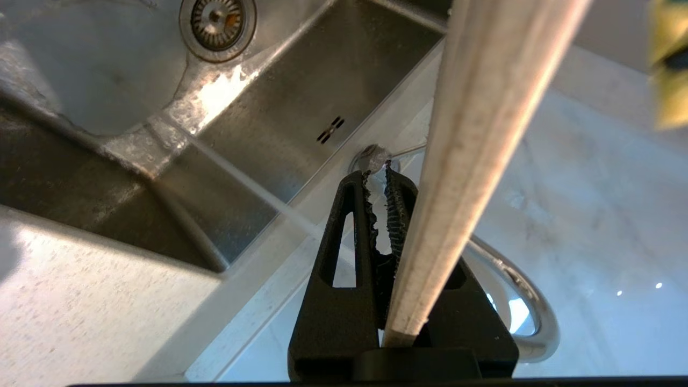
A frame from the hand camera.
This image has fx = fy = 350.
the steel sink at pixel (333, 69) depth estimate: 550 millimeters
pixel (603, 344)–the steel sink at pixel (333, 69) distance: 535 millimeters
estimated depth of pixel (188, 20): 445 millimeters
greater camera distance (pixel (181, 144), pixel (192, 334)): pixel (181, 144)
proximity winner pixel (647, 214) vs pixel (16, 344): pixel (16, 344)
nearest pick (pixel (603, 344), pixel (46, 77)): pixel (46, 77)
